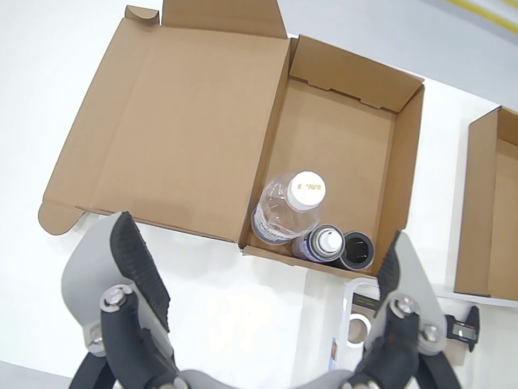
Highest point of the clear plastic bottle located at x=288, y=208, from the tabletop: 19 centimeters.
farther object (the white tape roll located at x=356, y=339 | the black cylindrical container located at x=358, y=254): The white tape roll.
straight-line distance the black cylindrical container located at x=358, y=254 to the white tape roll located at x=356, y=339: 14 centimeters.
